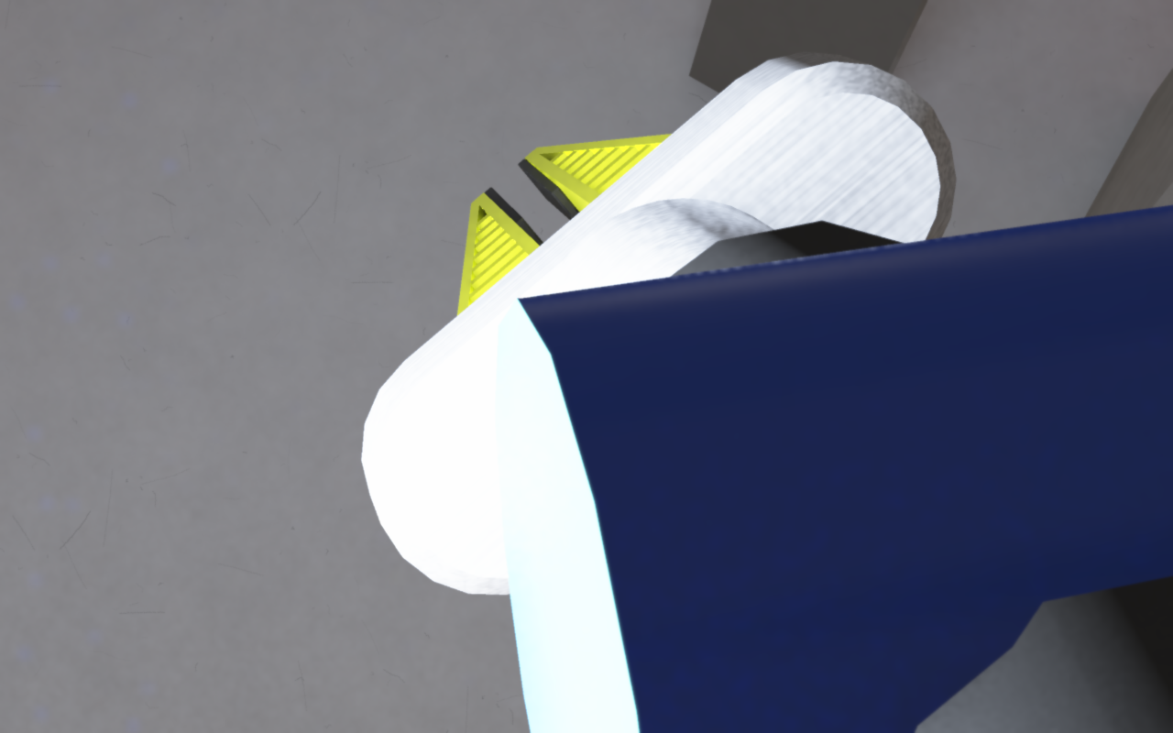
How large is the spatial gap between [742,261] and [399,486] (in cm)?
11.0

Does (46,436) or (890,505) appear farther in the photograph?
(46,436)

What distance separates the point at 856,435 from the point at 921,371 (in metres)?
0.011

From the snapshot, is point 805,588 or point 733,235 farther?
point 733,235

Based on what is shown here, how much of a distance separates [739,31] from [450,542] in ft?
5.052

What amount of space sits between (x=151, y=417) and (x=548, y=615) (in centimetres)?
162.6

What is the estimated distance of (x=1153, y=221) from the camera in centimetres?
23.7

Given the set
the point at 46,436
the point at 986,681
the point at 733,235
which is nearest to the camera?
the point at 986,681

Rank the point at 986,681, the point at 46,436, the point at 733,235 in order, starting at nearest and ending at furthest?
1. the point at 986,681
2. the point at 733,235
3. the point at 46,436

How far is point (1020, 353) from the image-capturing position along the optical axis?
0.700 feet

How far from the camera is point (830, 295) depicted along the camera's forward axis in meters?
0.222

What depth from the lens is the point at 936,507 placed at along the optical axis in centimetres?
20.2

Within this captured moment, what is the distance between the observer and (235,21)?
1.967 meters

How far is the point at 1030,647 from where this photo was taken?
0.647 ft

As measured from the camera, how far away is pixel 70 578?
177.4cm

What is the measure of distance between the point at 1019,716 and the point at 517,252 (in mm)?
265

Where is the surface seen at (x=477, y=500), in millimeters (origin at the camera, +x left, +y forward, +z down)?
(19, 380, 23)

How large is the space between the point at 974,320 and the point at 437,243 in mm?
1705

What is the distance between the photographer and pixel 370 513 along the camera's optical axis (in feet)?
5.964

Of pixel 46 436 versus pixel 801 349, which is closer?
pixel 801 349

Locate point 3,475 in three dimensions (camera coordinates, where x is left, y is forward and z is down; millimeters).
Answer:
(478, 1798, 89)

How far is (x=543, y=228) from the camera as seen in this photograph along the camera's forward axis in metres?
1.925

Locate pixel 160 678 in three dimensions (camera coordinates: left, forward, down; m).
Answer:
(0.340, 1.753, 0.249)
